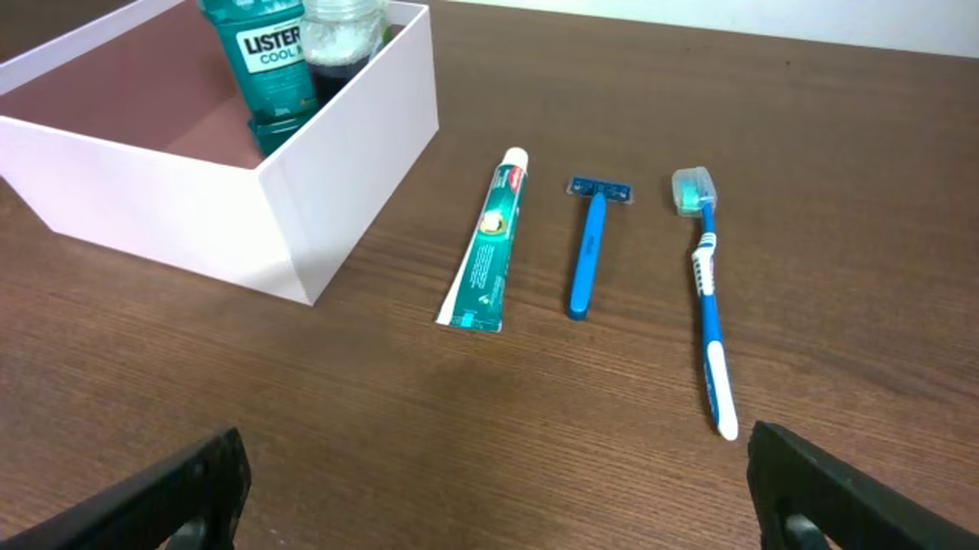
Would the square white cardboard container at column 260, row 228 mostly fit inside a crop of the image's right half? no
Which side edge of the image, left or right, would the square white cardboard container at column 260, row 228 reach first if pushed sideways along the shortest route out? left
